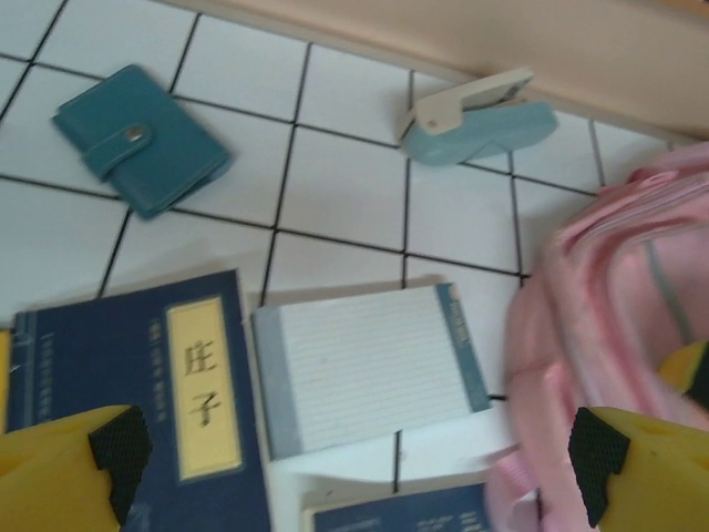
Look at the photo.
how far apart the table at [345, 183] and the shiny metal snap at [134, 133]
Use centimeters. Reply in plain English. From the table at [345, 183] to the shiny metal snap at [134, 133] it is 15.5 centimeters.
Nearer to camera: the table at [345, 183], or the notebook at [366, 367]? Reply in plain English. Out of the table at [345, 183] and the notebook at [366, 367], closest to the camera is the notebook.
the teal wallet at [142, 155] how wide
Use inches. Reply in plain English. Measured across, the teal wallet at [142, 155] comes to 4.1 inches.
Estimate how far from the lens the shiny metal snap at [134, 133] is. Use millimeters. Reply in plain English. The distance between the lens and the shiny metal snap at [134, 133] is 299 millimeters.
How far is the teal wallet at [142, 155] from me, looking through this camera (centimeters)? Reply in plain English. The teal wallet at [142, 155] lies at roughly 29.9 centimeters from the camera.
